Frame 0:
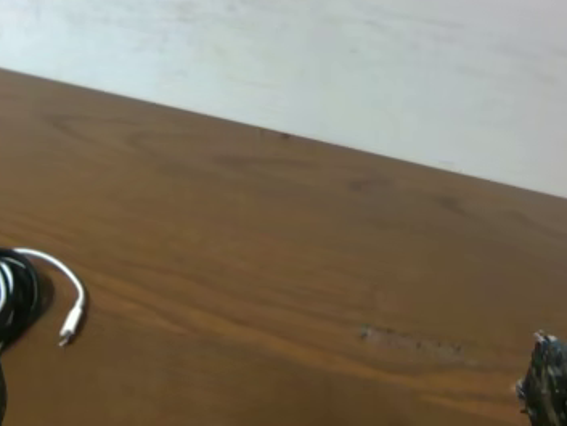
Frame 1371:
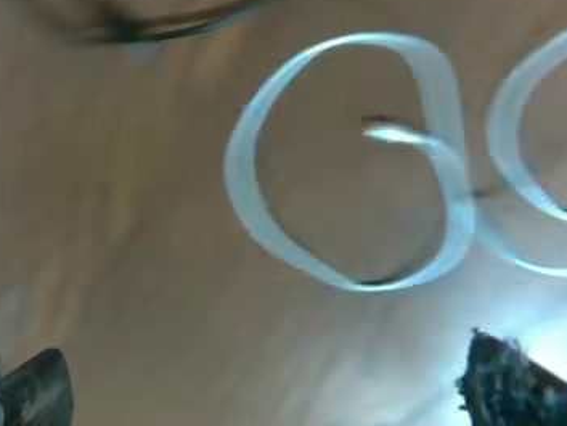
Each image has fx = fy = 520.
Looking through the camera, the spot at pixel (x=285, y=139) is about 0.309 meters away.
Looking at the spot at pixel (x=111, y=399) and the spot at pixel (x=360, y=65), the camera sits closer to the spot at pixel (x=360, y=65).
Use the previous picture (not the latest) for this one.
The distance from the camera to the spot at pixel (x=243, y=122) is 0.619 meters.
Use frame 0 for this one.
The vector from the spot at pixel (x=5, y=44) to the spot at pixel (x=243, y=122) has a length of 0.310 meters.
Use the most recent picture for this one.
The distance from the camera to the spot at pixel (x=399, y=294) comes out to 0.310 meters.
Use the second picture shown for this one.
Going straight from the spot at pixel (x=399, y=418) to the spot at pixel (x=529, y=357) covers 0.085 meters.
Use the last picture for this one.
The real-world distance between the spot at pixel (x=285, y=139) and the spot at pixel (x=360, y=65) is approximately 0.059 meters.
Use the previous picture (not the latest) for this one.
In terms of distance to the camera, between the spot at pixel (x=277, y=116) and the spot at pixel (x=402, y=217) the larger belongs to the spot at pixel (x=277, y=116).
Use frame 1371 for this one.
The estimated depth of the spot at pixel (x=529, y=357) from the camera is 0.299 meters.
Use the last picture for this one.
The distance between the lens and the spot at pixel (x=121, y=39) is 0.321 meters.
